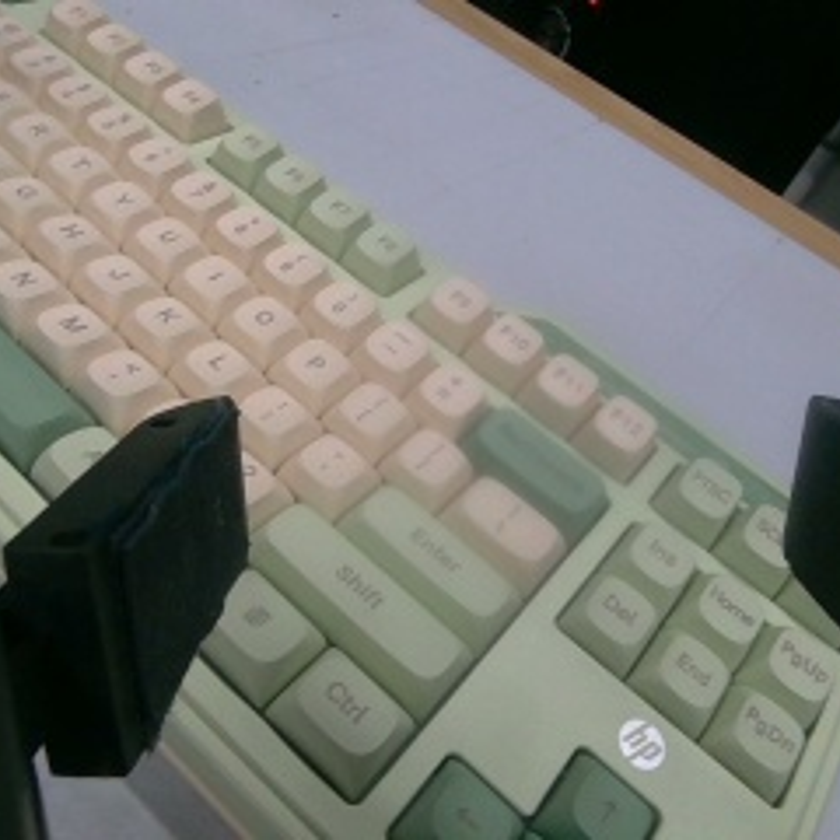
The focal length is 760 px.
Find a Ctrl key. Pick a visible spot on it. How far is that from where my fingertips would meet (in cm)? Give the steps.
Where the fingertips would meet: pixel (517, 464), depth ≈ 11.2 cm
Ctrl key: pixel (337, 715), depth ≈ 13.7 cm
Ahead = object depth − fingertip depth = 13.7 − 11.2 = 2.5 cm
Right of the fingertips ≈ -3.0 cm
Down from the fingertips ≈ 4.7 cm
Distance = √(ahead² + right² + down²) = √(2.5² + (-3.0)² + 4.7²) = 6.1 cm
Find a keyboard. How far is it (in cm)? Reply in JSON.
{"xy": [526, 656], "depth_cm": 16.1}
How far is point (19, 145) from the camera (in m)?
0.214
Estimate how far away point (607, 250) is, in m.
0.334
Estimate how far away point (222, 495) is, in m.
0.092
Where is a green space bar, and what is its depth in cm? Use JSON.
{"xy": [8, 393], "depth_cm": 16.0}
